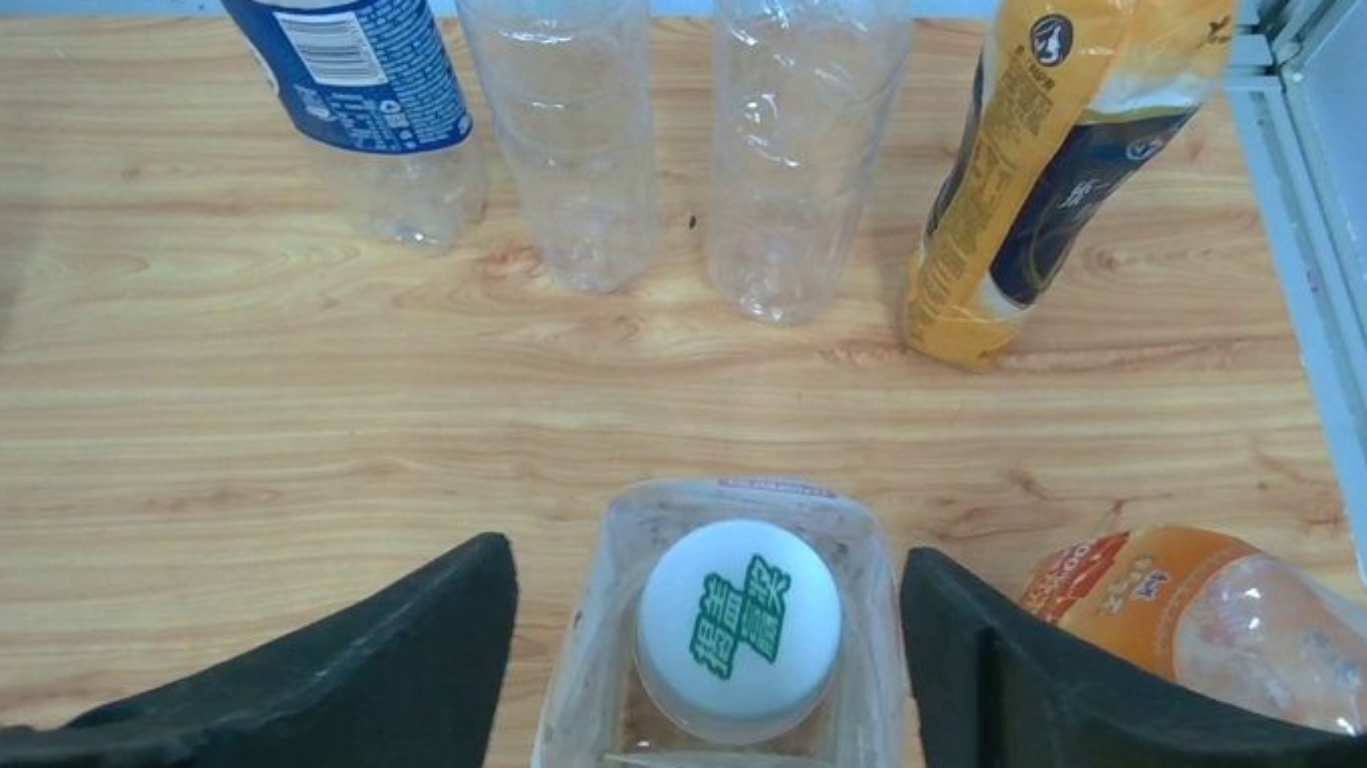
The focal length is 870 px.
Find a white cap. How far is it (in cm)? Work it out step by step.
Pixel: (738, 619)
Endpoints: (739, 521), (739, 742)
Span in the image = 742 − 521 = 221 px
Actual span ≈ 3.1 cm
Depth = focal length × actual span ÷ span in the image = 870 × 3.1 ÷ 221 = 12.2 cm
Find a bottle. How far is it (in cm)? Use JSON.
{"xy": [341, 29], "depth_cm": 27.8}
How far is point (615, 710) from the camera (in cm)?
15.1
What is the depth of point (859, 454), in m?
0.372
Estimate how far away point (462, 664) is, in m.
0.121
